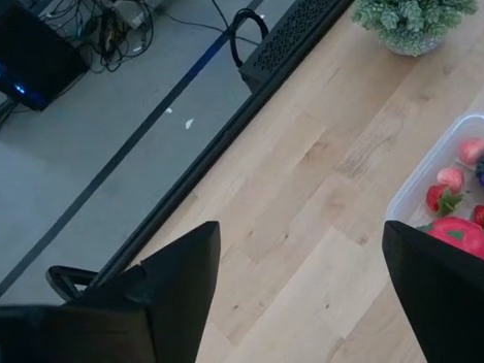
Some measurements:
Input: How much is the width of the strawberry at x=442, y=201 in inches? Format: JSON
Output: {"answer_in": 1.3}
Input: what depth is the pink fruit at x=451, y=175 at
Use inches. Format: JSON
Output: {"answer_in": 15.0}
